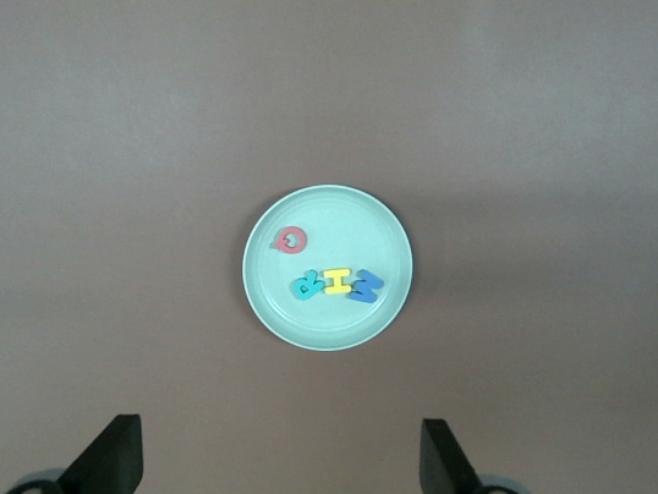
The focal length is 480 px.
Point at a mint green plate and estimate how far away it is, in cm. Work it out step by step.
Position in the image: (339, 215)
Endpoints: (241, 268), (412, 268)
Size in the image = 412 - 241 = 171 px
True size: about 20.1 cm
Distance from the camera = focal length * true size / size in the image = 480 * 20.1 / 171 = 56.4 cm
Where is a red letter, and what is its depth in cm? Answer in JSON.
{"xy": [292, 241], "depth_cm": 56.7}
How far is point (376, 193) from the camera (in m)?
0.566
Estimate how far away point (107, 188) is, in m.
0.549
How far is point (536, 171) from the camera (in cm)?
56.9
